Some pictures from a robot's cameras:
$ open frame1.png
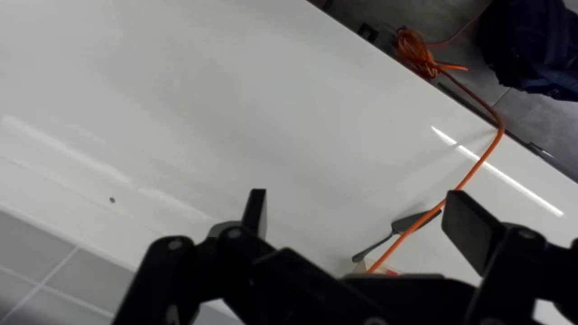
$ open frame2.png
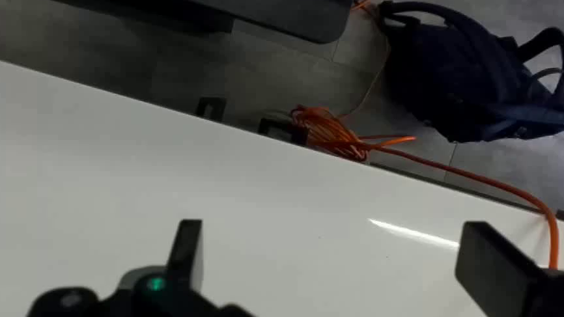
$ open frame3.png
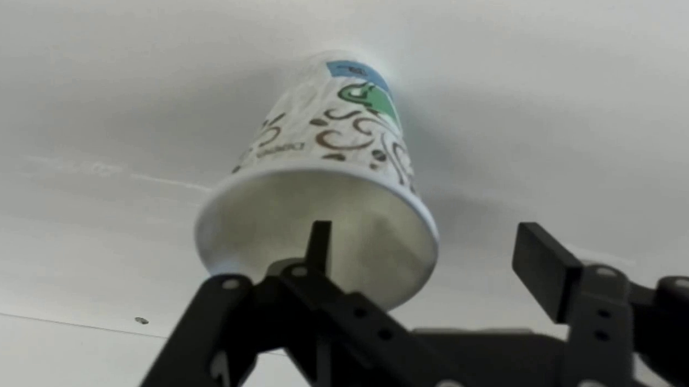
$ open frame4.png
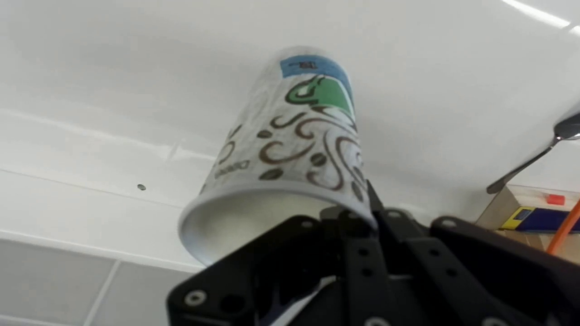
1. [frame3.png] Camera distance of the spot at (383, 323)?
approx. 8.9cm
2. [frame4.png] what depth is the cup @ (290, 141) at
approx. 13.4cm
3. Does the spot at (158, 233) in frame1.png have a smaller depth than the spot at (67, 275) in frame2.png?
no
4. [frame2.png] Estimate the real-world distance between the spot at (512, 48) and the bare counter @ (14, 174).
approx. 114.3cm
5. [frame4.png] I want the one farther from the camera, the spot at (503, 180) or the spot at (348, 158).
the spot at (503, 180)
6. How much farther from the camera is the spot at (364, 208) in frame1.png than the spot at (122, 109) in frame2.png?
26.9cm
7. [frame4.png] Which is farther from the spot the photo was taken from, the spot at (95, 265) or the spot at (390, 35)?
the spot at (95, 265)
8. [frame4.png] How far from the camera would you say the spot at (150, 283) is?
approx. 48.7cm
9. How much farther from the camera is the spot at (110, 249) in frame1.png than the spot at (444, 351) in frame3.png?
59.5cm
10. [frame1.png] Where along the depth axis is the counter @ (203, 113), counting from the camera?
approx. 61.0cm
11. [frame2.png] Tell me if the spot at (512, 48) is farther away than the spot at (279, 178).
yes
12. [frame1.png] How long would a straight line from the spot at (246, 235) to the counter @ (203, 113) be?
approx. 53.1cm
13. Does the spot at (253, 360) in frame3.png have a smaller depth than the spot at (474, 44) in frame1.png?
yes
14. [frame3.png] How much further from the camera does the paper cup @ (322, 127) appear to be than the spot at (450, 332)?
approx. 4.2cm
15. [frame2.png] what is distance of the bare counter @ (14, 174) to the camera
approx. 38.8cm
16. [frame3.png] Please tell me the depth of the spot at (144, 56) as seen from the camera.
approx. 21.1cm
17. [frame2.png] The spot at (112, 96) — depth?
approx. 40.3cm
